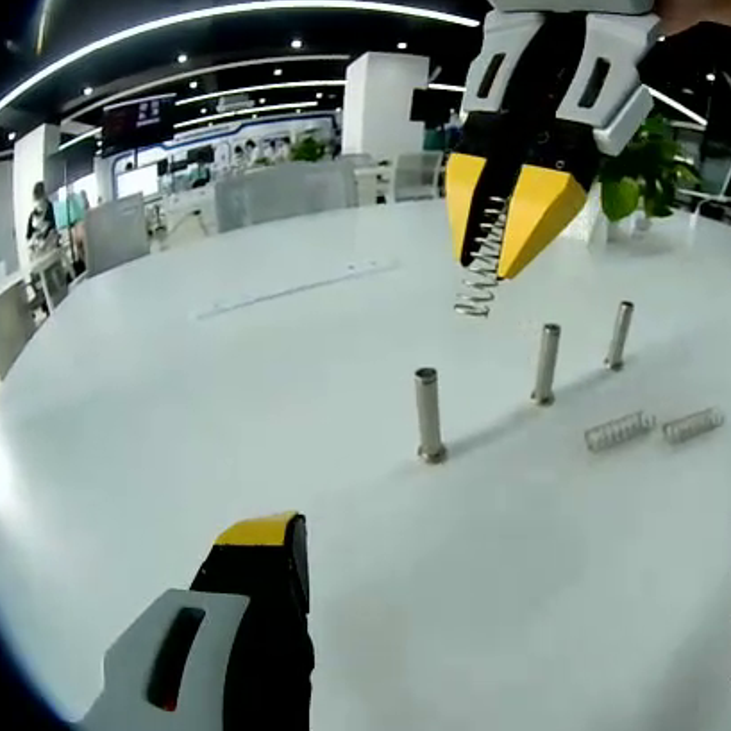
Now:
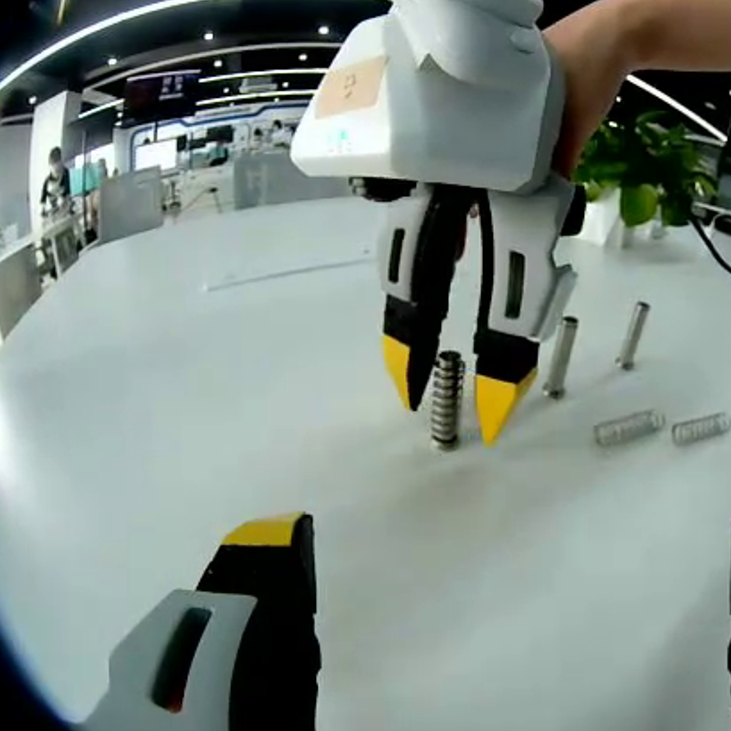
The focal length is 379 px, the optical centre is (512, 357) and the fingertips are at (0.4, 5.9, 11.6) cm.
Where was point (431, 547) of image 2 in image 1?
[425, 558]
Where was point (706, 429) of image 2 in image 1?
[699, 426]
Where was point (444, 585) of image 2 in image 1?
[439, 593]
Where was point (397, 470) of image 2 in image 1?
[388, 484]
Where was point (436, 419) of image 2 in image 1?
[422, 435]
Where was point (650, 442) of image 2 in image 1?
[641, 443]
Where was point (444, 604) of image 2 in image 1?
[441, 612]
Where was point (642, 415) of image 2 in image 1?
[632, 417]
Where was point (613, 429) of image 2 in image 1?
[604, 433]
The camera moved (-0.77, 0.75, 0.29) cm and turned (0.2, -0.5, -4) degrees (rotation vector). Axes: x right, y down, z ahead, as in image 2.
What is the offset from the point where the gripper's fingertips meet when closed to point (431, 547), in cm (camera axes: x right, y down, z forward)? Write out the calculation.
Match in image 1: (425, 558)
Lens distortion: too large to triangulate
Depth by eye ≈ 15.0 cm
Right of the camera ≈ -3.6 cm
Down from the camera ≈ 8.4 cm
From the fingertips = (right, down, depth) − fingertips = (-3.6, 8.4, 15.0) − (0.4, 5.9, 11.6) = (-4.0, 2.5, 3.4) cm
Between the fingers? no
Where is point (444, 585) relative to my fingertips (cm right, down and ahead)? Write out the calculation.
Match in image 1: (439, 593)
Lens distortion: too large to triangulate
Depth by eye ≈ 13.5 cm
Right of the camera ≈ -2.9 cm
Down from the camera ≈ 9.4 cm
From the fingertips = (right, down, depth) − fingertips = (-2.9, 9.4, 13.5) − (0.4, 5.9, 11.6) = (-3.3, 3.5, 1.9) cm
Between the fingers? no
